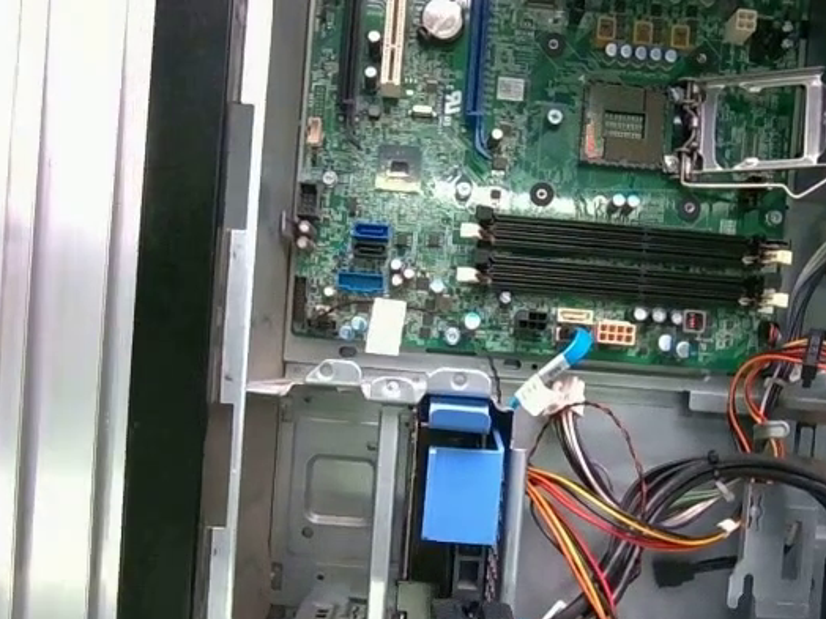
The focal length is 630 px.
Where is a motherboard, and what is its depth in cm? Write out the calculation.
Position in the image: (502, 148)
Edge pixels: (301, 162), (769, 186)
Apparent size = sqrt((769 - 301)^2 + (186 - 162)^2) = 469 px
Physical size ≈ 22.8 cm
Depth = focal length * physical size / apparent size = 630 * 22.8 / 469 = 30.6 cm
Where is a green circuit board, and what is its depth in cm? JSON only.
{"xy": [390, 161], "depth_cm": 30.6}
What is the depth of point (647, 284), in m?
0.307
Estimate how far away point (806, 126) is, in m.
0.290
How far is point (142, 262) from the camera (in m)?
0.151
